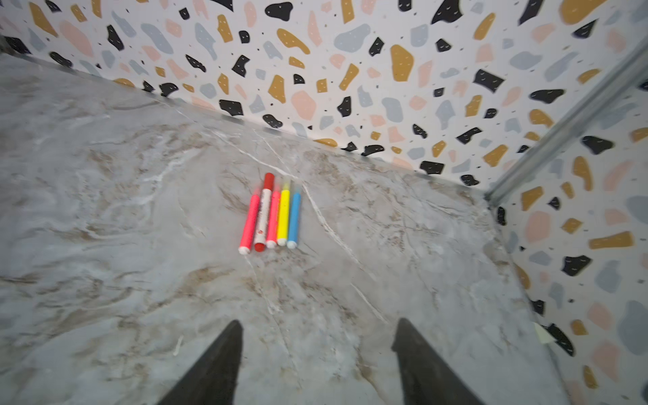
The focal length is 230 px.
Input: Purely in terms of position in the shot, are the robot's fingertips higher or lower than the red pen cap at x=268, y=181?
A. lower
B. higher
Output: A. lower
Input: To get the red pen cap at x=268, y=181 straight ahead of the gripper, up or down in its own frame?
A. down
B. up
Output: A. down
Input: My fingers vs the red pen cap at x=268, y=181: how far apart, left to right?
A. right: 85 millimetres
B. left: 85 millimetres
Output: B. left: 85 millimetres
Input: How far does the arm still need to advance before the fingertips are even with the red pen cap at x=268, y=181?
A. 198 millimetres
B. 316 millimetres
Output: B. 316 millimetres
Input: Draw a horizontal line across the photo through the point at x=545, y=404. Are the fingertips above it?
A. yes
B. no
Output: A. yes
